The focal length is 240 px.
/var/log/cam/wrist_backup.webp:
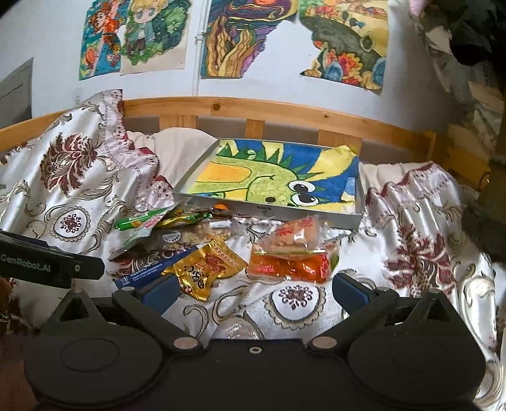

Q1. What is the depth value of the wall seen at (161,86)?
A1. 0.609 metres

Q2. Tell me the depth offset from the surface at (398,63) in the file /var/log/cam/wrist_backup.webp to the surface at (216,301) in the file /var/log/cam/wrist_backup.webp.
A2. -0.213 metres

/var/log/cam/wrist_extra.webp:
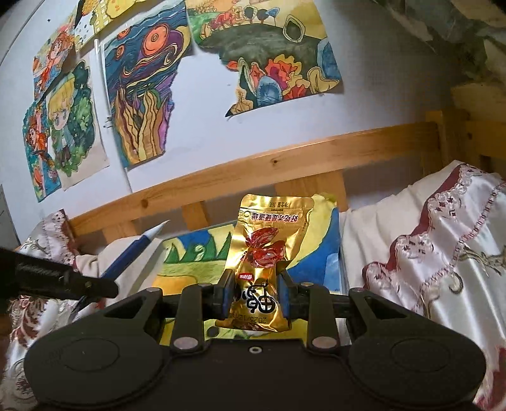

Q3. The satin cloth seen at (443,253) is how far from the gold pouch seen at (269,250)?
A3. 0.181 metres

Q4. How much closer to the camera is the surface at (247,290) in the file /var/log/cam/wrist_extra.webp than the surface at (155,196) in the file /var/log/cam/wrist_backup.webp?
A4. 0.321 metres

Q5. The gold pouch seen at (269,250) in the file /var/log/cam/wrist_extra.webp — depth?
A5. 0.142 metres

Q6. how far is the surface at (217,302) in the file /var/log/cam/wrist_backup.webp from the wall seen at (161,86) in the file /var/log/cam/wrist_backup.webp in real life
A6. 0.666 metres

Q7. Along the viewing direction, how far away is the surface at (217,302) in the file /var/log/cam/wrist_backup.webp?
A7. 0.250 metres

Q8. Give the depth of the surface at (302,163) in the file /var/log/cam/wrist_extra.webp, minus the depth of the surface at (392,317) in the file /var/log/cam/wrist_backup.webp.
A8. 0.301 metres

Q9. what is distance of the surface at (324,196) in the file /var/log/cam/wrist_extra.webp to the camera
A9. 0.343 metres

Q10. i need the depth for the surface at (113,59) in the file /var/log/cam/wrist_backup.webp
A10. 0.566 metres

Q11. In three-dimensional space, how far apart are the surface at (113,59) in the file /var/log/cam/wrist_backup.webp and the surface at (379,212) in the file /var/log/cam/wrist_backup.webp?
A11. 0.910 metres

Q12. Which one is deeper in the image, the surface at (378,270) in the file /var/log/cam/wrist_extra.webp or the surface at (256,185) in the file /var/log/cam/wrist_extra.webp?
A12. the surface at (256,185) in the file /var/log/cam/wrist_extra.webp

